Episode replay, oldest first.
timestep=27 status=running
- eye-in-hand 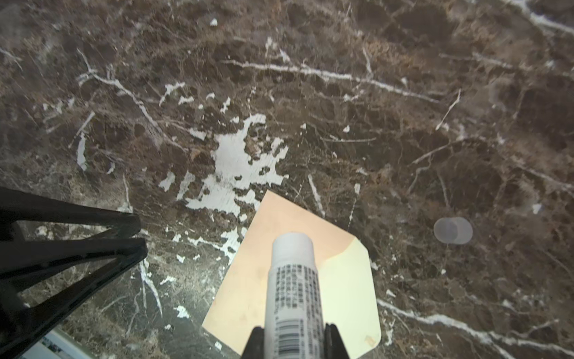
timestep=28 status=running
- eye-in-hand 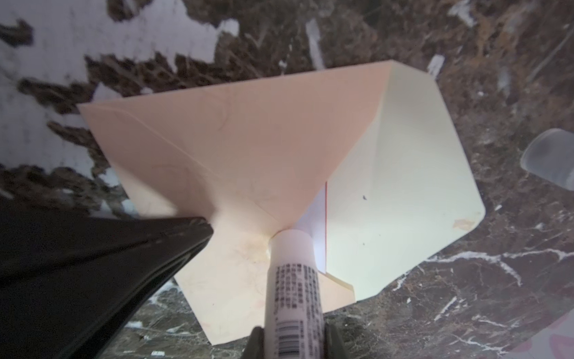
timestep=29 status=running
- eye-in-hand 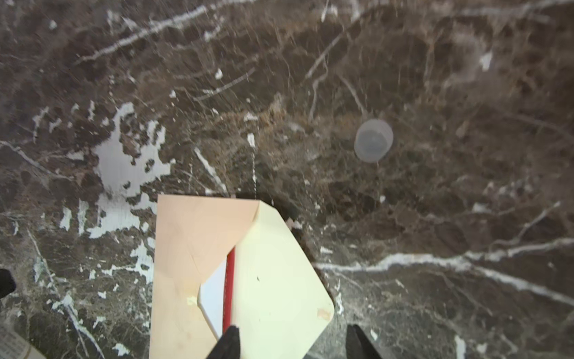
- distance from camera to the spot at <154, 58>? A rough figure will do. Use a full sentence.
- The spot at <154, 58> has a depth from the camera of 24 cm.
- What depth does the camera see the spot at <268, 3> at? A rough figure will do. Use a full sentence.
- The spot at <268, 3> has a depth from the camera of 21 cm.
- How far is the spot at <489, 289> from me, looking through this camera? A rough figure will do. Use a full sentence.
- Along the camera's viewing axis, the spot at <489, 289> is 16 cm out.
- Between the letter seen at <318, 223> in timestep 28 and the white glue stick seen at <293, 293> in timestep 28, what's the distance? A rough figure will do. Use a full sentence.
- The distance separating the letter seen at <318, 223> in timestep 28 and the white glue stick seen at <293, 293> in timestep 28 is roughly 4 cm.
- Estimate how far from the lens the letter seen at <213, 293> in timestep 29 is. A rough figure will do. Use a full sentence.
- The camera is separated from the letter seen at <213, 293> in timestep 29 by 21 cm.
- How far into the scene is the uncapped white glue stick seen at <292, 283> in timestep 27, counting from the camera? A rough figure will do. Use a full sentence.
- The distance between the lens and the uncapped white glue stick seen at <292, 283> in timestep 27 is 10 cm.
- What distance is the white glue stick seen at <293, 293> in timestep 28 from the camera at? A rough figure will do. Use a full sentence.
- The image puts the white glue stick seen at <293, 293> in timestep 28 at a depth of 9 cm.
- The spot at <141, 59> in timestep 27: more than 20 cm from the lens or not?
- Yes
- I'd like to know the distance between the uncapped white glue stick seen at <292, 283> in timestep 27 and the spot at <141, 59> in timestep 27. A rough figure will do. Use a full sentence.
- The segment joining the uncapped white glue stick seen at <292, 283> in timestep 27 and the spot at <141, 59> in timestep 27 has a length of 37 cm.
